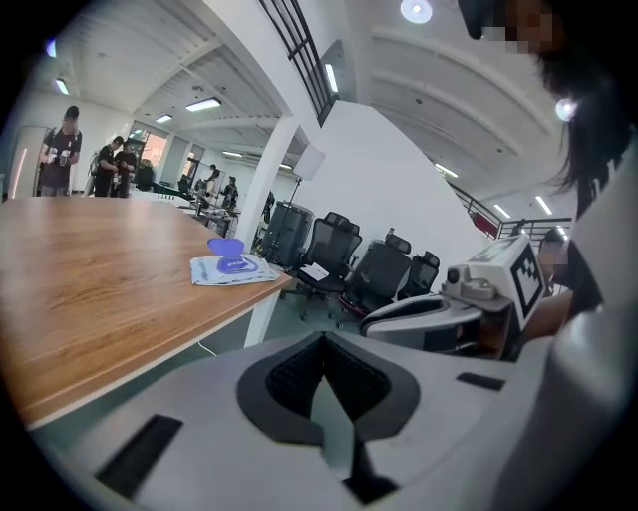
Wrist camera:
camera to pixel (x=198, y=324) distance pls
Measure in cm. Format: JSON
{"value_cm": 19.0}
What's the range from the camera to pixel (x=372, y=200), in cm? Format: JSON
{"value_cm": 250.7}
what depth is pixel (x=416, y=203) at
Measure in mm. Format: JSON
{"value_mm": 2352}
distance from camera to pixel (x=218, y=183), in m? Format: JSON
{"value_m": 3.544}
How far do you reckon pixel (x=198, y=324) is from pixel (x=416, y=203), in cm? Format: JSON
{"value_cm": 305.8}
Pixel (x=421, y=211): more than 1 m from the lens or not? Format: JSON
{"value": true}
